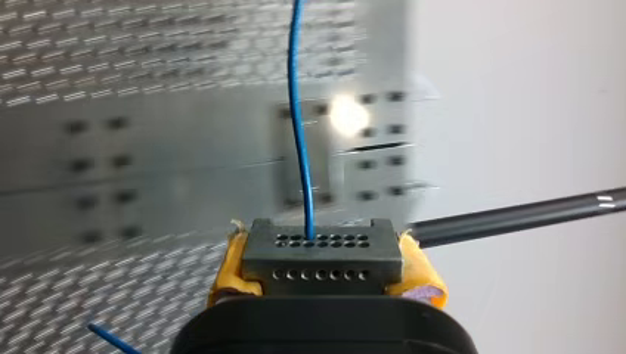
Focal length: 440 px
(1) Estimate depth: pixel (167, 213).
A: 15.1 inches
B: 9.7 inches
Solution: A
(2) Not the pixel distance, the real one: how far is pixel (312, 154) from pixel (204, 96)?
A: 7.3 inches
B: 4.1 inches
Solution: B
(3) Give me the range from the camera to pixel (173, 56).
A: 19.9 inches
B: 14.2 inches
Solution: B
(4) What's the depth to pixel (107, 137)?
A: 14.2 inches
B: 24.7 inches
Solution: A
